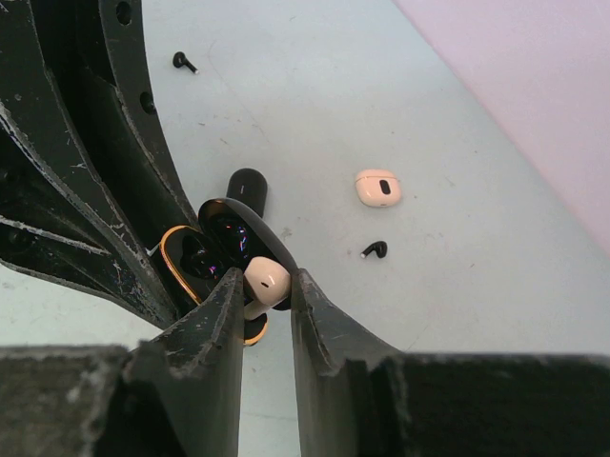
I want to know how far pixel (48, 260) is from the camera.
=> About 157 millimeters
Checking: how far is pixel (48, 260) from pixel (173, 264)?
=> About 58 millimeters
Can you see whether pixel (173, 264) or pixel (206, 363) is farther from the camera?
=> Pixel (173, 264)
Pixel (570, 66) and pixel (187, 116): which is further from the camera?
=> Pixel (570, 66)
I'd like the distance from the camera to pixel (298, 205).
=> About 444 millimeters
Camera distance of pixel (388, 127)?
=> About 563 millimeters
